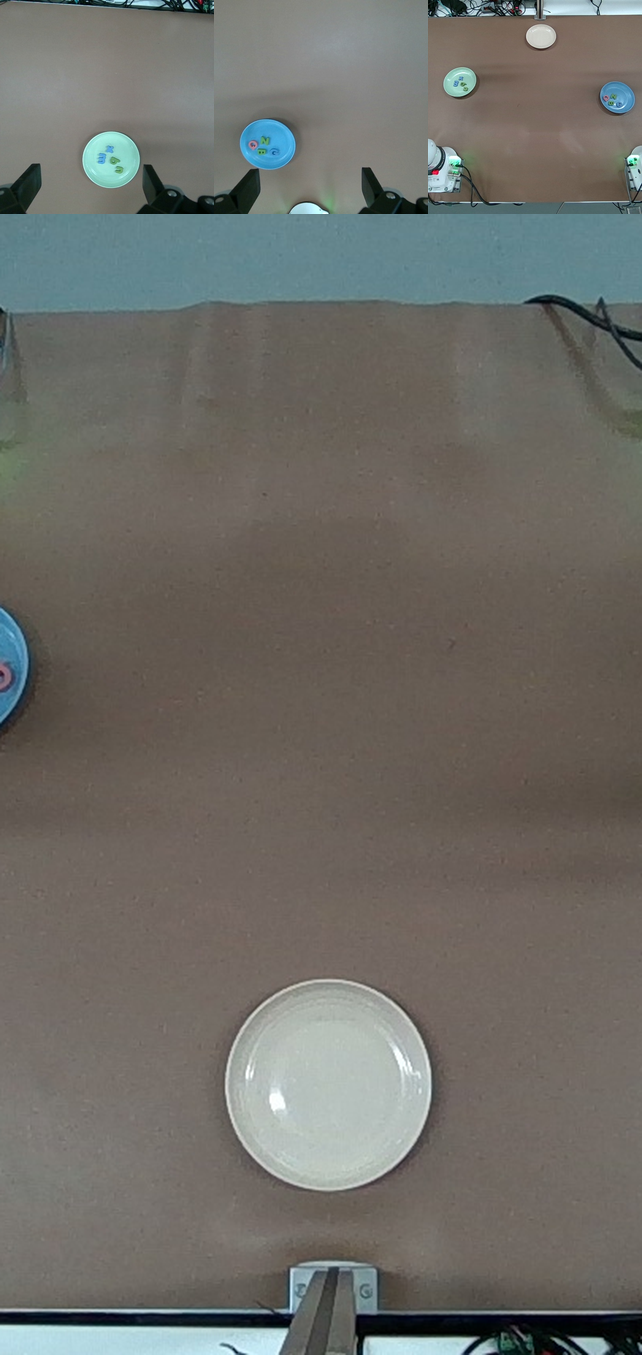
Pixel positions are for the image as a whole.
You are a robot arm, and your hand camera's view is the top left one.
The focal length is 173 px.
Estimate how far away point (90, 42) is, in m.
0.619
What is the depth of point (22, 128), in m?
0.623
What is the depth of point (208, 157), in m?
0.630
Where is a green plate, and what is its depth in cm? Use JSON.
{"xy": [101, 174], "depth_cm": 62.5}
